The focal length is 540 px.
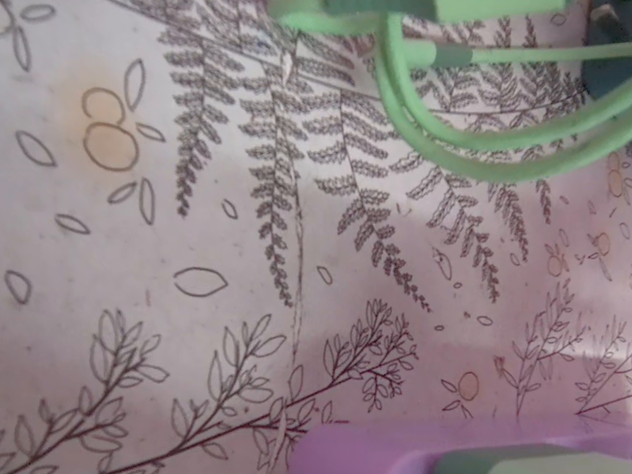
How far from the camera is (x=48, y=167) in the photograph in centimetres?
9.8

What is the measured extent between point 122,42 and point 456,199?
89mm

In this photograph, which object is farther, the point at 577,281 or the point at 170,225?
the point at 577,281

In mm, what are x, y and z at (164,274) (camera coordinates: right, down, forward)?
(-28, 8, 106)

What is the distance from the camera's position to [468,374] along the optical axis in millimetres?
149

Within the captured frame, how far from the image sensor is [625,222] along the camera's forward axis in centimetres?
20.6

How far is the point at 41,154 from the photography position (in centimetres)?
9.8

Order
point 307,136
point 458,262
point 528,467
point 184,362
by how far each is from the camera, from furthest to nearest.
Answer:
point 458,262 → point 307,136 → point 184,362 → point 528,467

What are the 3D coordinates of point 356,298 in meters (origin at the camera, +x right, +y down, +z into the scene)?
(0.010, 0.015, 0.130)

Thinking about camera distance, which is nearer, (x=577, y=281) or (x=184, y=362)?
(x=184, y=362)

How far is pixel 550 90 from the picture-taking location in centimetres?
18.4

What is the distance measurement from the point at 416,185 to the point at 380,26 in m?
0.04

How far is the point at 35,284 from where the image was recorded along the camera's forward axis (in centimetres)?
9.4

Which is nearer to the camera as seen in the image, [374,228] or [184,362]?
[184,362]

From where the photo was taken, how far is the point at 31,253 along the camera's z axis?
9.4cm

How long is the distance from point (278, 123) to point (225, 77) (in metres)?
0.01

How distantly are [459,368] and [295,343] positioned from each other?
5.5 cm

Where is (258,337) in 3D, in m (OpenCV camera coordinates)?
(-0.012, 0.021, 0.114)

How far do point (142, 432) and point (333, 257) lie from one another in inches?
2.13

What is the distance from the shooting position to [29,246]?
94 millimetres

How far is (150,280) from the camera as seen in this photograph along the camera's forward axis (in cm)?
10.4

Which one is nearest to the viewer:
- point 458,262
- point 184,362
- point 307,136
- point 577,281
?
point 184,362

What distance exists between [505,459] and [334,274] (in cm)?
5.6
